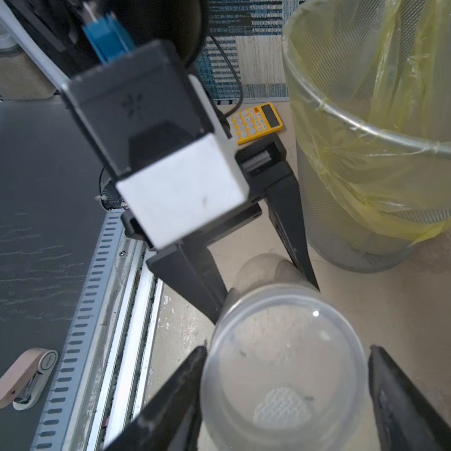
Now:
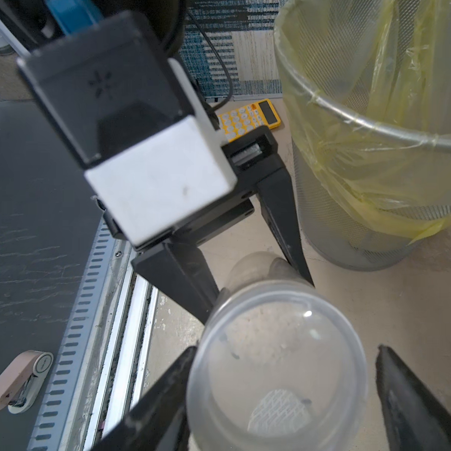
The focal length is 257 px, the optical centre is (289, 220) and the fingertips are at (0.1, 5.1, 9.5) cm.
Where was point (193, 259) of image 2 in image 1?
[202, 260]
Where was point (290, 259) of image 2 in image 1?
[296, 261]
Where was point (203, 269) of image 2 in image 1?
[211, 269]
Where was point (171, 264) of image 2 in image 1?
[183, 264]
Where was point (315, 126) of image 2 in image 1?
[321, 132]
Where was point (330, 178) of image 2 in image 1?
[335, 181]
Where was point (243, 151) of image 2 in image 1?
[253, 158]
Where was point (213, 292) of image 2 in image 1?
[222, 292]
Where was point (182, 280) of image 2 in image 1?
[193, 280]
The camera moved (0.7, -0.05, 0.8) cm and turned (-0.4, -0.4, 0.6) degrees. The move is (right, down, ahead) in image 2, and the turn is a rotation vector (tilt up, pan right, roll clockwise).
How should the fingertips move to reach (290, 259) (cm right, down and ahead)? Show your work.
Same point in image 1: (296, 261)
Lens distortion: small, but non-square pixels can throw off triangulation
Estimated depth ≈ 15.6 cm
Right of the camera ≈ 0.1 cm
Down from the camera ≈ 2.2 cm
From the fingertips = (right, down, depth) − fingertips = (0.1, 2.2, 15.6) − (0.1, 5.1, 9.5) = (0.0, -2.9, 6.1) cm
Would closing now pinch that exact spot? no
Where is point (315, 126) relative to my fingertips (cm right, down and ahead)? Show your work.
Same point in image 1: (321, 132)
Lens distortion: small
Corrected for the turn = (321, 132) rotated by (0.4, 0.4, -0.6) degrees = (322, 130)
Shift in x = 322 − 315 = 7 px, too small to triangulate
Estimated depth ≈ 19.7 cm
Right of the camera ≈ 2.0 cm
Down from the camera ≈ -6.7 cm
From the fingertips = (right, down, depth) − fingertips = (2.0, -6.7, 19.7) − (0.1, 5.1, 9.5) = (1.9, -11.8, 10.2) cm
Would closing now pinch that exact spot? no
